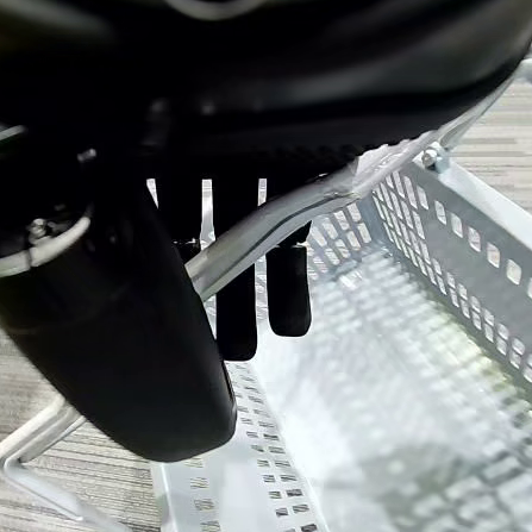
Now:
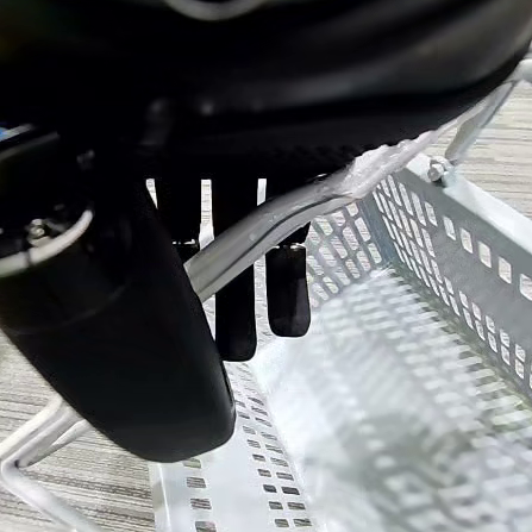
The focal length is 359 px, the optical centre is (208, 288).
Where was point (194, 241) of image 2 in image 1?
on the gripper
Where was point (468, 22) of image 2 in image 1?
on the gripper
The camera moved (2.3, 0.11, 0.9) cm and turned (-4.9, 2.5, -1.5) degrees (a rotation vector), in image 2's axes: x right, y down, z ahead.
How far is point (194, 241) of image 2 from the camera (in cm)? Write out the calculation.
Same point in image 1: it moves with the camera, so can't triangulate
Depth ≈ 12.0 cm
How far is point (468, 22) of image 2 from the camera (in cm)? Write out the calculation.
Same point in image 1: it moves with the camera, so can't triangulate
Depth ≈ 4.6 cm
